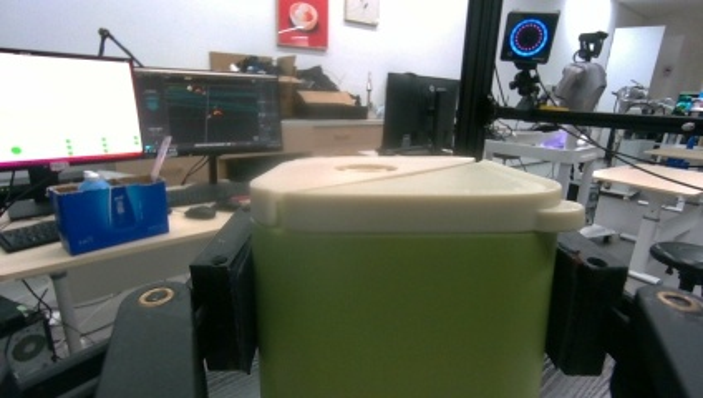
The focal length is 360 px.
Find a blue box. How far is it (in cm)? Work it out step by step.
Position in the image: (106, 214)
Edge pixels: (104, 179), (119, 242)
Size in the image = √((119 - 104)² + (242 - 179)²) = 65 px
Physical size ≈ 17.4 cm
Distance from the camera = focal length · physical size / size in the image = 360 · 17.4 / 65 = 96.4 cm
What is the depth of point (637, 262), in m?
2.247
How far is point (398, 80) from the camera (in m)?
1.727
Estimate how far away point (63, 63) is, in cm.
113.9
